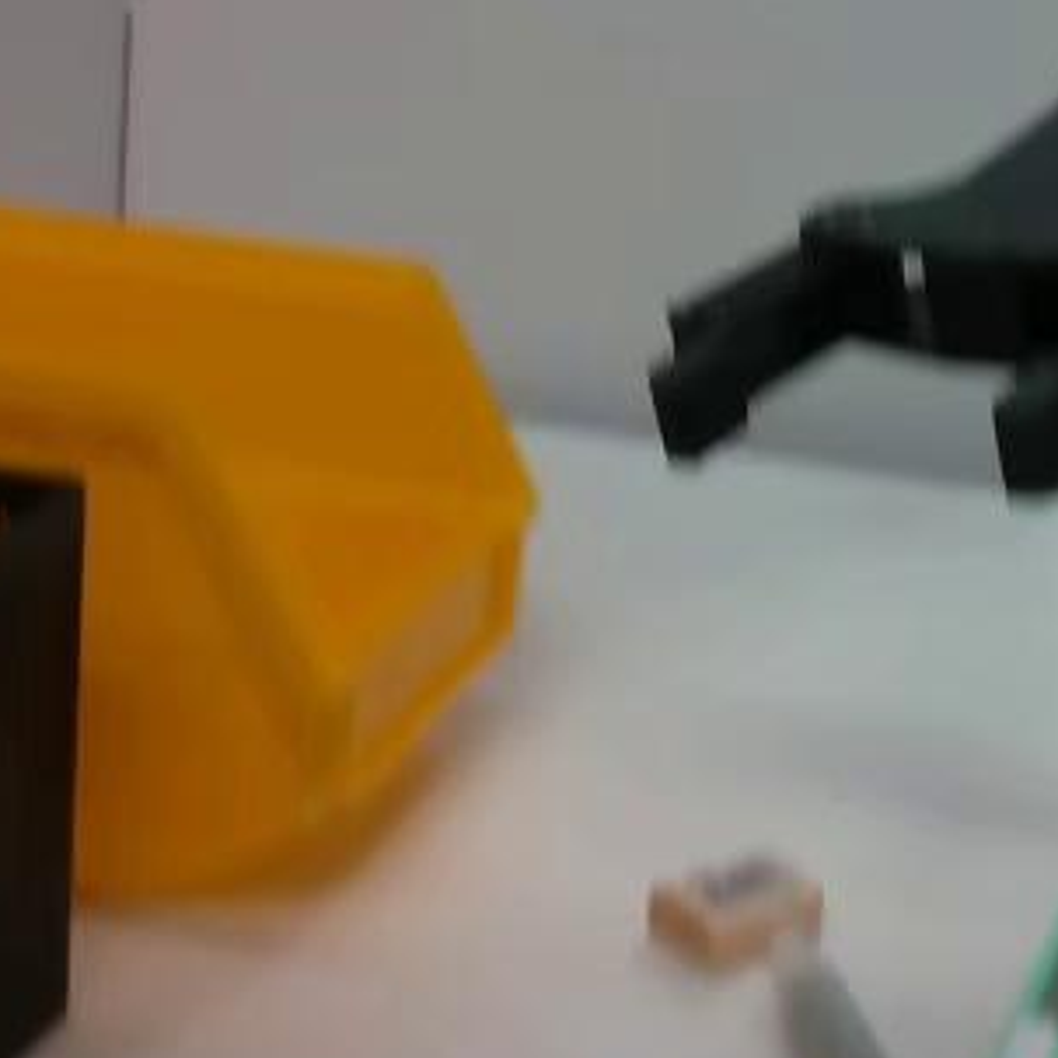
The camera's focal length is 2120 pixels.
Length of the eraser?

Approximately 3.7 cm.

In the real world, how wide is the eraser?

Approximately 2.2 cm.

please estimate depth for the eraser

Approximately 45.3 cm.

